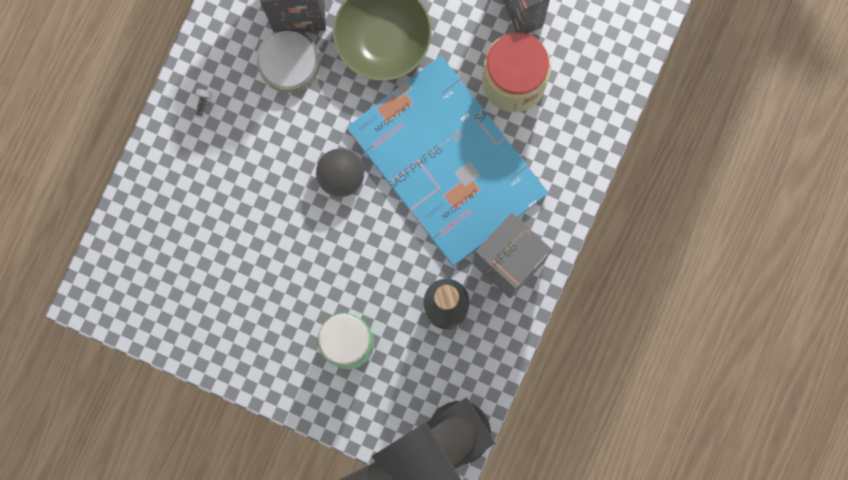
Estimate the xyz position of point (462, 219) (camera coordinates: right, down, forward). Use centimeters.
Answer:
(5.3, -2.8, 247.2)

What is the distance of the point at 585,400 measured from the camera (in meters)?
3.187

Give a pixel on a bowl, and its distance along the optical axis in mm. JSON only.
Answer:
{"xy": [382, 36], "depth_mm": 2512}

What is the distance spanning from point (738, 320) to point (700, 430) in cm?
20.6

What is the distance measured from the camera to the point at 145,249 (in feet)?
8.174

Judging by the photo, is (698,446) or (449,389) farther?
(698,446)

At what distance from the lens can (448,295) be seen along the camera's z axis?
2.250 meters

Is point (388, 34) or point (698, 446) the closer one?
point (388, 34)

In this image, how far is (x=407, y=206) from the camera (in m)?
2.475

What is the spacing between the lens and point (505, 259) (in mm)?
2289

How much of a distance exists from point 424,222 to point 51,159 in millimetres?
1023

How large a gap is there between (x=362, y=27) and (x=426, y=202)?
26.2cm

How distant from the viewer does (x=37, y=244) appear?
3.223 m

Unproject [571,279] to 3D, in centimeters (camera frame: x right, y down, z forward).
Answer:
(26.2, 7.0, 320.8)

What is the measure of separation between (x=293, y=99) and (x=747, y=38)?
1.072 metres

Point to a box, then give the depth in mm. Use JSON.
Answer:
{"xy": [511, 255], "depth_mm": 2289}

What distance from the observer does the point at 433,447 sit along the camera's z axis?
1833 millimetres

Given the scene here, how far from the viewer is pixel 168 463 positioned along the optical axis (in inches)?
125.35

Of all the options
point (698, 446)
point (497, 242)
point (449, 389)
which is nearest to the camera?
point (497, 242)
